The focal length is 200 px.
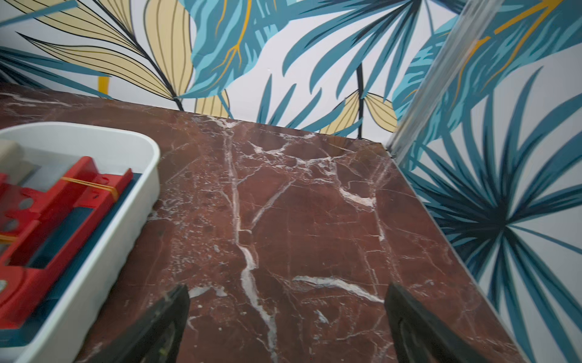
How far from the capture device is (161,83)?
42.6cm

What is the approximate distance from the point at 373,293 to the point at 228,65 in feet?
1.451

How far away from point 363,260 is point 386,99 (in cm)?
37.0

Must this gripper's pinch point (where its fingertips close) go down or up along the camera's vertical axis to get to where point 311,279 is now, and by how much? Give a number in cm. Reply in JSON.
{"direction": "down", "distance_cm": 5.8}

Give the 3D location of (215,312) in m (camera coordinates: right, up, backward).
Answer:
(-0.068, -0.120, -0.197)

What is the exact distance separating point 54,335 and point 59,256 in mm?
60

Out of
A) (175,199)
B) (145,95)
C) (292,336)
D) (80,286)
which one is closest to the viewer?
(80,286)

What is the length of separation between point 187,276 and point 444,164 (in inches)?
19.16

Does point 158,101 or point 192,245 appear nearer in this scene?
point 192,245

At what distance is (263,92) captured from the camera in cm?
45.0

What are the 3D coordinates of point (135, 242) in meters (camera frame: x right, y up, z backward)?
(-0.167, -0.066, -0.227)

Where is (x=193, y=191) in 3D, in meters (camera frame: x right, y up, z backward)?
(-0.132, -0.016, -0.292)

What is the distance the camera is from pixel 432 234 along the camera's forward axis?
326mm

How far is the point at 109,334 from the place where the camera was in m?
0.172

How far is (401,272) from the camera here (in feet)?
0.876

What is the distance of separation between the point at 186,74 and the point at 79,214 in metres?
0.321

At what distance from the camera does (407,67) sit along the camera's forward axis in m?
0.439

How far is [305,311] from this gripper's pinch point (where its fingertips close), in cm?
14.2

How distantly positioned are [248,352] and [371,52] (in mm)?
497

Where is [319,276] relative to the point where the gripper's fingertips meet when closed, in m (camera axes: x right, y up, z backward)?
(0.039, -0.057, -0.147)

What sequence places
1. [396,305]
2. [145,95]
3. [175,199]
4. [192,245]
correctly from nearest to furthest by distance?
[396,305], [192,245], [175,199], [145,95]

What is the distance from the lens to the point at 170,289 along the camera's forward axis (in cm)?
20.2

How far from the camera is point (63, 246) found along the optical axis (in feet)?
0.534

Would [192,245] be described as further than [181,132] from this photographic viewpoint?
No

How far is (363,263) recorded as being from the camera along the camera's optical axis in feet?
0.868

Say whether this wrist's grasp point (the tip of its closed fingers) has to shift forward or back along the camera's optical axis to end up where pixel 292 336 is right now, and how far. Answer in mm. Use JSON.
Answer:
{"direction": "forward", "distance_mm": 100}

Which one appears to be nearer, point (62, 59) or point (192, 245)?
point (192, 245)
